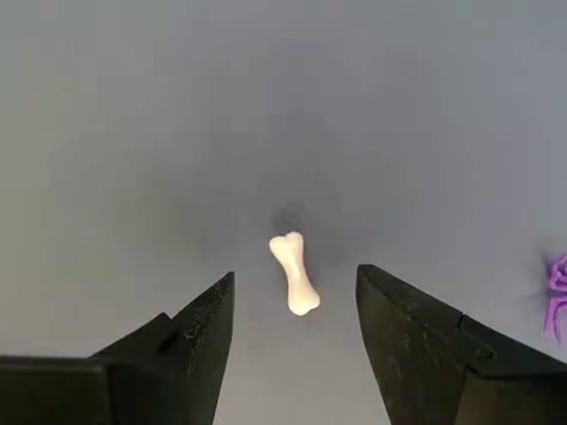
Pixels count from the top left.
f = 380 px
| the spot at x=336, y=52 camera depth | 98 millimetres. |
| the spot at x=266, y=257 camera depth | 114 millimetres. |
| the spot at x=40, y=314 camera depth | 113 millimetres. |
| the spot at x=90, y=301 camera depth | 113 millimetres. |
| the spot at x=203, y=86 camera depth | 97 millimetres. |
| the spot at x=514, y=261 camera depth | 123 millimetres. |
